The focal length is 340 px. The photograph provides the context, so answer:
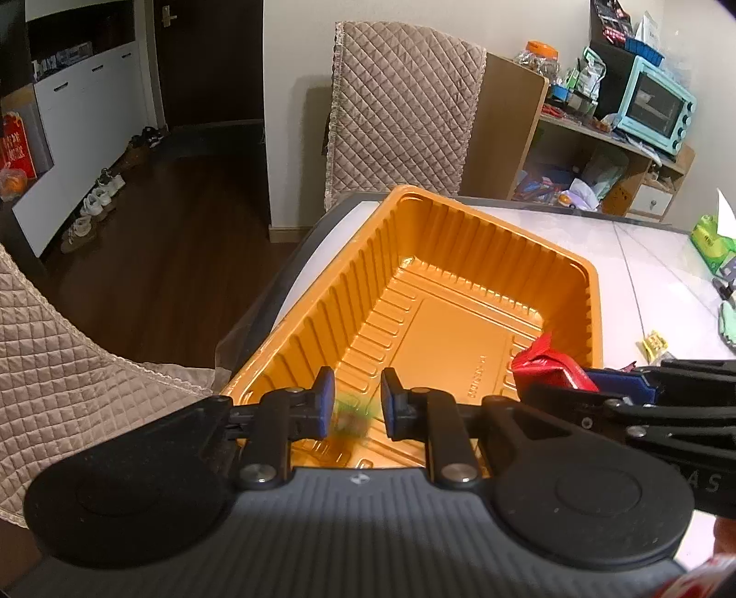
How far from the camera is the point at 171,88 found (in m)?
2.10

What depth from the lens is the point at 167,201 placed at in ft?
5.43

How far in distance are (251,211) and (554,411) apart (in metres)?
1.67

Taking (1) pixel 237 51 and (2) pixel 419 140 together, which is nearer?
(2) pixel 419 140

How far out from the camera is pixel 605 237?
44.3 cm

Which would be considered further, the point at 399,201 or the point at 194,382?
the point at 194,382

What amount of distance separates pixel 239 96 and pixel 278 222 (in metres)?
1.53

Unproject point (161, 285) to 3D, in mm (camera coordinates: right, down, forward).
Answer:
(-816, -21, 1252)

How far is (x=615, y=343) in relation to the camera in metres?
0.30

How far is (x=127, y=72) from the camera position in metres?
1.64

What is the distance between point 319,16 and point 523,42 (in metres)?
0.71

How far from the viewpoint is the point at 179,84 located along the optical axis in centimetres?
208.5

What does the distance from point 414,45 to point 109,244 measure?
5.301 feet

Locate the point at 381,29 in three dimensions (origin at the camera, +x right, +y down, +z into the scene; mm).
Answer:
(60, -698, 718)

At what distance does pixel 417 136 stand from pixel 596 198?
2.482 feet

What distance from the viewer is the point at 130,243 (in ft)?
4.61

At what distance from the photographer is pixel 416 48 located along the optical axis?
0.76 m

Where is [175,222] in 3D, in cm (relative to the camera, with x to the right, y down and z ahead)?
(-92.7, -34.6, 153.2)

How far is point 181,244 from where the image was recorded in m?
1.43

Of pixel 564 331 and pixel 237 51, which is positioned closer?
pixel 564 331

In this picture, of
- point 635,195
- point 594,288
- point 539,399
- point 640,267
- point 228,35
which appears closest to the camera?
point 539,399

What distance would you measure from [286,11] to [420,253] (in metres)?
0.99

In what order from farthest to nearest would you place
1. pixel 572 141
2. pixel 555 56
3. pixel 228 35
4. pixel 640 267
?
pixel 228 35 → pixel 572 141 → pixel 555 56 → pixel 640 267
